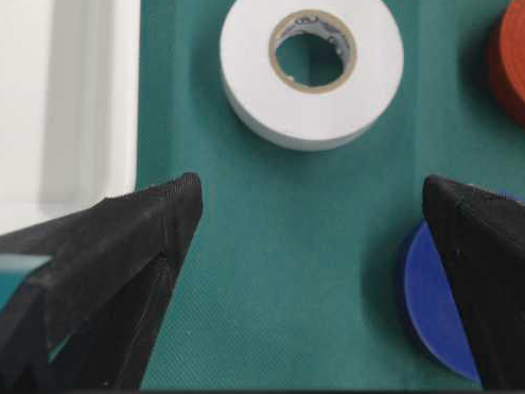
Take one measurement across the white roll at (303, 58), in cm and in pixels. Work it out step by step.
Physical size ≈ 7.5 cm
Endpoints: (221, 58), (402, 58)
Apparent size = 402 - 221 = 181 px
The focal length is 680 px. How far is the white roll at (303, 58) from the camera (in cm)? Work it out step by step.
Distance from the camera = focal length · physical size / apparent size = 680 · 7.5 / 181 = 28.2 cm
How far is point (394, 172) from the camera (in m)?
0.288
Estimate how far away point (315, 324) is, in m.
0.270
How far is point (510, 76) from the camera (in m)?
0.283
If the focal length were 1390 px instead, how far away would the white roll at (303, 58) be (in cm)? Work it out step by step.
Distance from the camera = focal length · physical size / apparent size = 1390 · 7.5 / 181 = 57.6 cm
